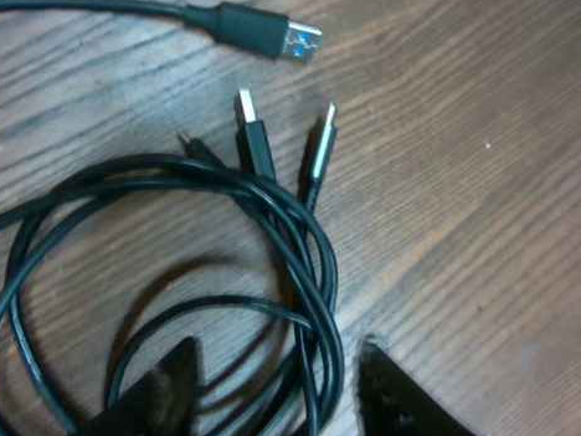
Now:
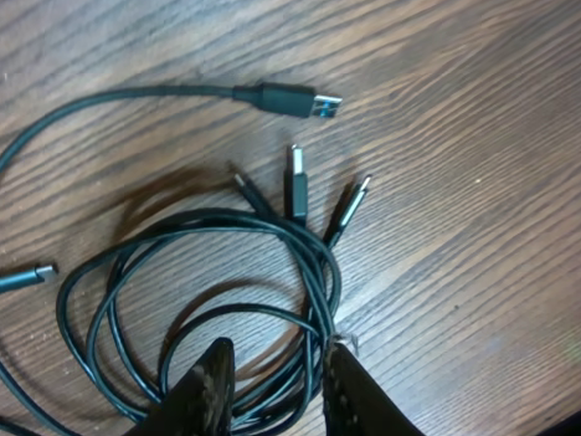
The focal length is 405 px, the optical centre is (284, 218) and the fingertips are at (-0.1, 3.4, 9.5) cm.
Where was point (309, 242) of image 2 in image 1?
[282, 205]
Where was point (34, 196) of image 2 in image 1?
out of view
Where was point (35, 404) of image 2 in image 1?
out of view
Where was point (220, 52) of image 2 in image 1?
out of view
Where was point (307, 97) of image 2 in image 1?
[278, 23]
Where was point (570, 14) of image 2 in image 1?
out of view
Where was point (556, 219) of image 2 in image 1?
out of view
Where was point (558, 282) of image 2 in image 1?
out of view
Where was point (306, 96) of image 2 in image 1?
[276, 21]
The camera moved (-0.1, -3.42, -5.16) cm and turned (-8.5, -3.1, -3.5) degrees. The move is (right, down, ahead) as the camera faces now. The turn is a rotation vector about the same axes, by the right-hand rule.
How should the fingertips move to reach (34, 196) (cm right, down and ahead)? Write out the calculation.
Same point in image 1: out of view, so can't triangulate
Depth by eye ≈ 18.6 cm
Right of the camera ≈ -11.7 cm
Down from the camera ≈ -1.0 cm
Offset = (right, down, depth) − fingertips = (-11.7, -1.0, 18.6) − (-0.1, 3.4, 9.5) = (-11.6, -4.4, 9.1) cm
Is that point where the fingertips would close? no
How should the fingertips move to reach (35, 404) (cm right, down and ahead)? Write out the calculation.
Same point in image 1: out of view, so can't triangulate
Depth by eye ≈ 21.3 cm
Right of the camera ≈ -13.3 cm
Down from the camera ≈ 9.9 cm
Offset = (right, down, depth) − fingertips = (-13.3, 9.9, 21.3) − (-0.1, 3.4, 9.5) = (-13.2, 6.5, 11.8) cm
Is that point where the fingertips would close? no
